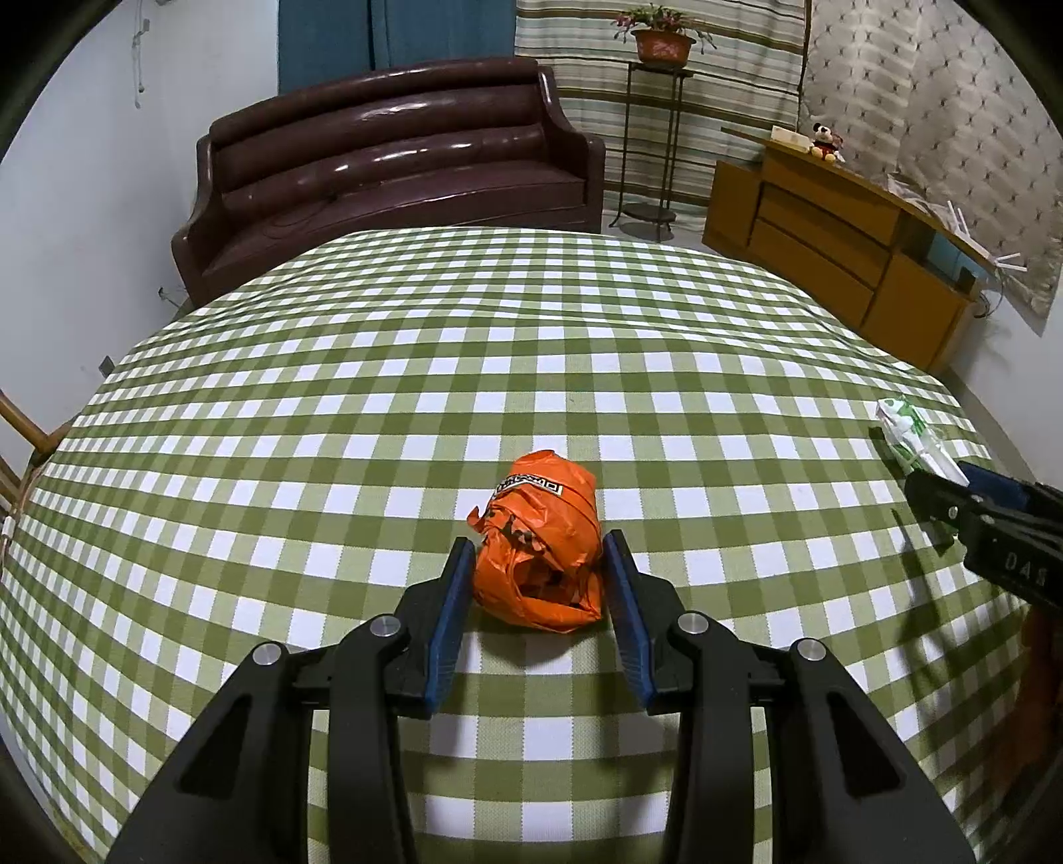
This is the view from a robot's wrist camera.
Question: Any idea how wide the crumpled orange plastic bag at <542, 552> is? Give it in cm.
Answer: About 3.3 centimetres across.

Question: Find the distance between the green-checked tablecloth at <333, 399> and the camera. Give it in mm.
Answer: Roughly 190 millimetres from the viewpoint.

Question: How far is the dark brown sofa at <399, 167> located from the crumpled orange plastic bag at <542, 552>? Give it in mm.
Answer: Looks like 1895 millimetres.

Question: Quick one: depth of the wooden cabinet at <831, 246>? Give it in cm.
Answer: It's about 108.2 centimetres away.

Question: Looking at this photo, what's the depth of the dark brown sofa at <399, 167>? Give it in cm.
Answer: About 139.4 centimetres.

